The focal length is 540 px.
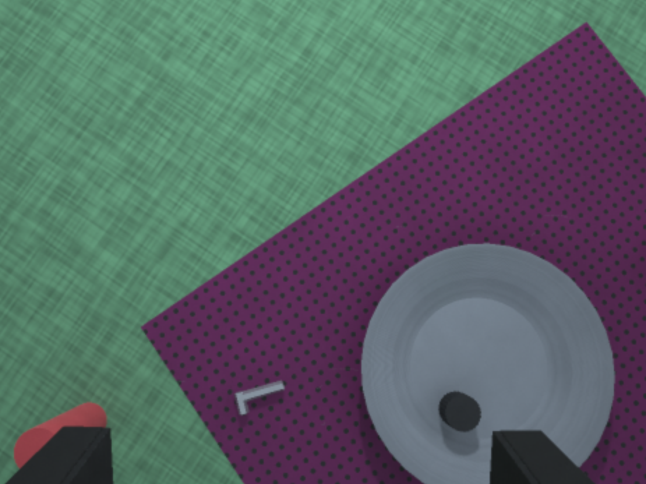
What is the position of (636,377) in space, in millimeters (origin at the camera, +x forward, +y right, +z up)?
(431, 244, -105)

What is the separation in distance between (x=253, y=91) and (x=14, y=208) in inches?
8.34

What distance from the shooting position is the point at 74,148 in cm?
42.0

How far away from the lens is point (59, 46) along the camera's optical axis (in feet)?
1.408

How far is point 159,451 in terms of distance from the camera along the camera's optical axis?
0.398 metres

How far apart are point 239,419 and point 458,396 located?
6.46 inches

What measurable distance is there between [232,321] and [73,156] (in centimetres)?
18.4

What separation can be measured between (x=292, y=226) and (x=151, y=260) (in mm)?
114

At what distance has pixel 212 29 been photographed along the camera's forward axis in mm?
441

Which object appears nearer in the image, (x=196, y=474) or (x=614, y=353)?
(x=196, y=474)

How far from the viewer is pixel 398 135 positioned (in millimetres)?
441

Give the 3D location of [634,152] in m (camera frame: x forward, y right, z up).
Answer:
(0.454, 0.254, 0.073)

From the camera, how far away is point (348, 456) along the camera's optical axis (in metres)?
0.407

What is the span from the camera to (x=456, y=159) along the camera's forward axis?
442mm

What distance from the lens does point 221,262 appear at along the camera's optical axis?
418 millimetres
